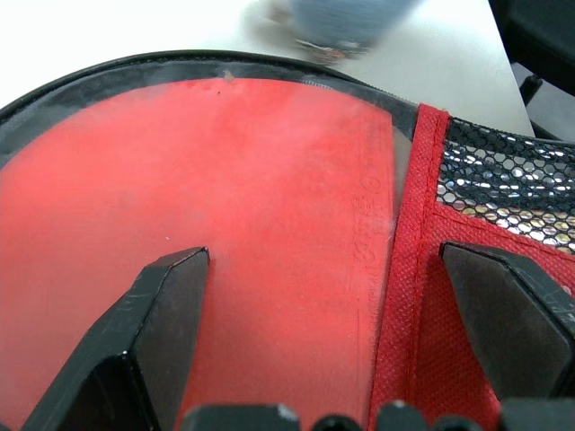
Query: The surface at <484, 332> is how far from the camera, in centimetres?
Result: The surface at <484, 332> sits about 8.3 centimetres away.
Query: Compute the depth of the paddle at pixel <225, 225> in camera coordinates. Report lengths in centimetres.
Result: Estimated at 11.3 centimetres.
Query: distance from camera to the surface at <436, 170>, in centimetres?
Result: I'd say 12.1 centimetres.
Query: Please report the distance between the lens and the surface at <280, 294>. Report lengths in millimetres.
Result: Looks like 102 millimetres.
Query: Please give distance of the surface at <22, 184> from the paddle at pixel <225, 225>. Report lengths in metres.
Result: Around 0.067 metres, point to point.
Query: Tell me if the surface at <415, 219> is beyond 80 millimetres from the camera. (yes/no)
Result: Yes
